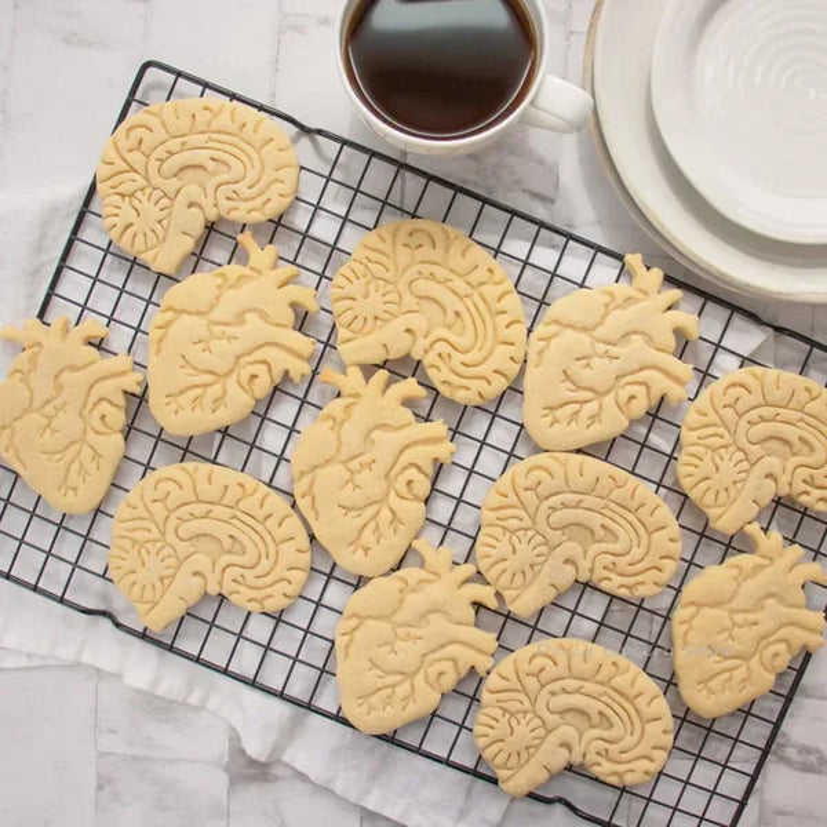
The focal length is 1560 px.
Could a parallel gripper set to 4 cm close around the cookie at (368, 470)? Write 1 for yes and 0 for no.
0
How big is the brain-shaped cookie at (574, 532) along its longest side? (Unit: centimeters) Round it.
End to end, the brain-shaped cookie at (574, 532) spans about 8 cm.
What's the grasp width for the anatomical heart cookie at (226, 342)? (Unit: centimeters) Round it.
In reality, the anatomical heart cookie at (226, 342) is 6 cm wide.
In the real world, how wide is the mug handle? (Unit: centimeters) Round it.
The width of the mug handle is 2 cm.
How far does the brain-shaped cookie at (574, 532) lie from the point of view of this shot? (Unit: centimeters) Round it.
The z-distance from the camera to the brain-shaped cookie at (574, 532) is 65 cm.
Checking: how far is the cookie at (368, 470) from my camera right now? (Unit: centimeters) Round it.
The distance between the camera and the cookie at (368, 470) comes out to 64 cm.
